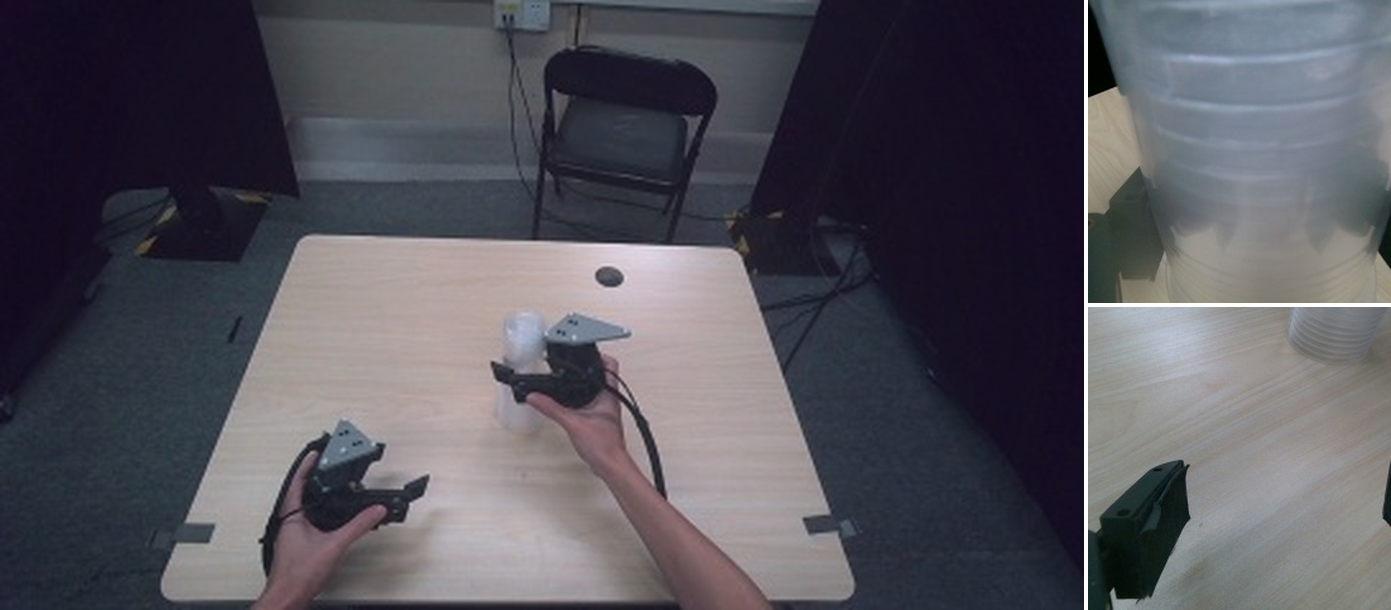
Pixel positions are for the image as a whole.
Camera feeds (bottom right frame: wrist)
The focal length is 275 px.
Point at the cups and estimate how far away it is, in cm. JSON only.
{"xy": [1336, 331], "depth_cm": 19.6}
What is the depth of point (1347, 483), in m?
0.16
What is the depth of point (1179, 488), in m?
0.09
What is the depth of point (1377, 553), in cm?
13.7
